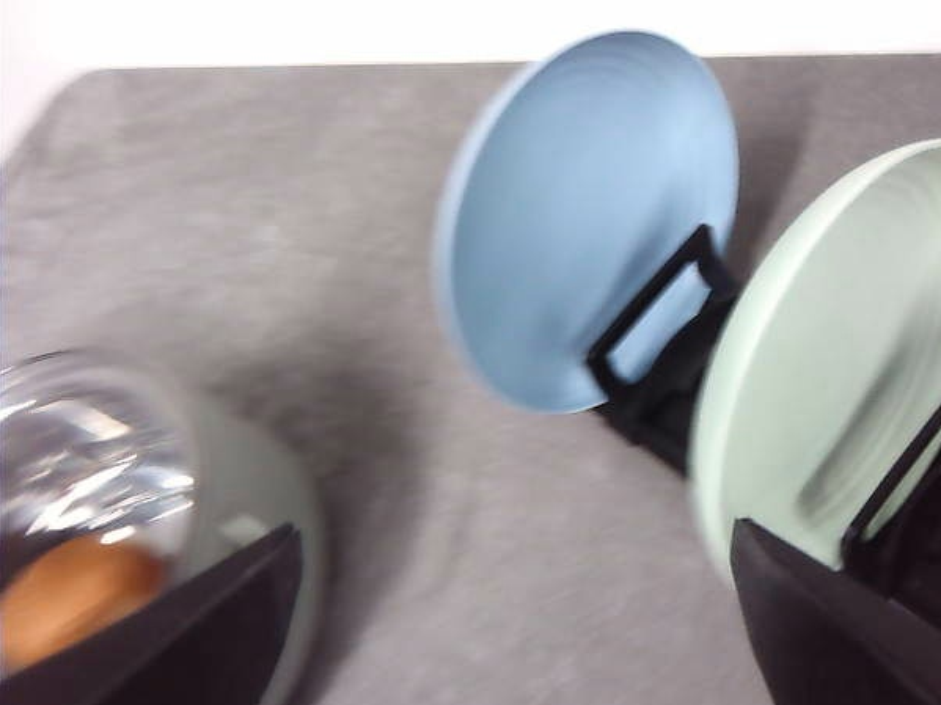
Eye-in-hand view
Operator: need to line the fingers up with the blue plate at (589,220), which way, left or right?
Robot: The blue plate at (589,220)? right.
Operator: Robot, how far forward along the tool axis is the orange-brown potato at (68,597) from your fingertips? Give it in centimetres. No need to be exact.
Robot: About 21 centimetres along the axis.
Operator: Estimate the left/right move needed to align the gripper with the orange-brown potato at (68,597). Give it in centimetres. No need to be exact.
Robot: For the orange-brown potato at (68,597): 24 centimetres left.
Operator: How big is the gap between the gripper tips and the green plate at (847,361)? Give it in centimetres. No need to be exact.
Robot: Around 26 centimetres, I'd say.
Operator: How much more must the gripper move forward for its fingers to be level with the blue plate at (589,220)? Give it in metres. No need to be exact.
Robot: Approximately 0.30 metres.
